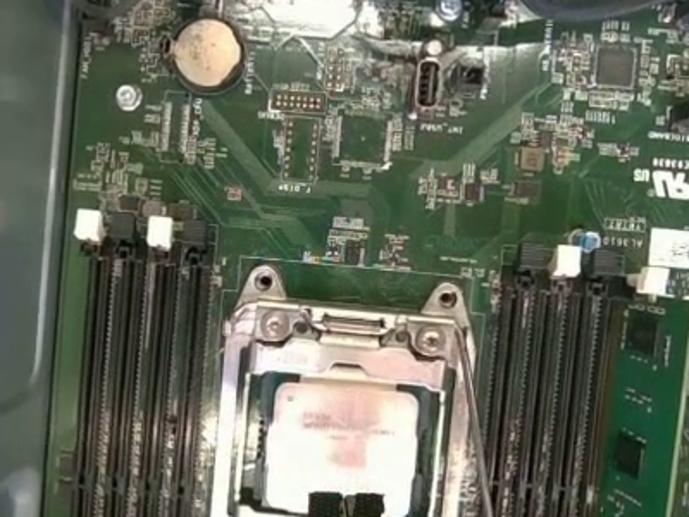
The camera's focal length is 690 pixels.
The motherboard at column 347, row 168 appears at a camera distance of 0.208 m.
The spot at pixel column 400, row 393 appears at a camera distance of 0.202 m.
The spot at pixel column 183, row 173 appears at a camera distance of 0.206 m.
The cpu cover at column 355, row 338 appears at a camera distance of 0.203 m.
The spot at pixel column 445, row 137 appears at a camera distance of 0.208 m.
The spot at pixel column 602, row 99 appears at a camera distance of 0.210 m.
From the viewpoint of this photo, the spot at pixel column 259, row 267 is 0.206 m away.
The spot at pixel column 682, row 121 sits 0.206 m from the camera.
